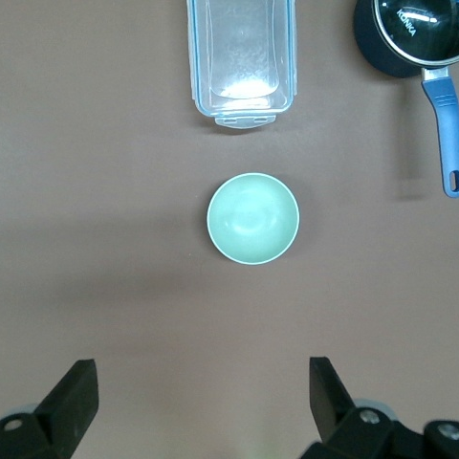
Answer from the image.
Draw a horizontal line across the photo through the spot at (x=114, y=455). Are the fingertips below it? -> No.
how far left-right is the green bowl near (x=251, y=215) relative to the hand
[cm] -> About 5 centimeters to the right.
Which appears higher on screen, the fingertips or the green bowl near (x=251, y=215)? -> In the camera image, the green bowl near (x=251, y=215) appears higher than the fingertips.
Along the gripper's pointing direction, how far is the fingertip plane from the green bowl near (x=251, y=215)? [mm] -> About 426 millimeters, forward only.
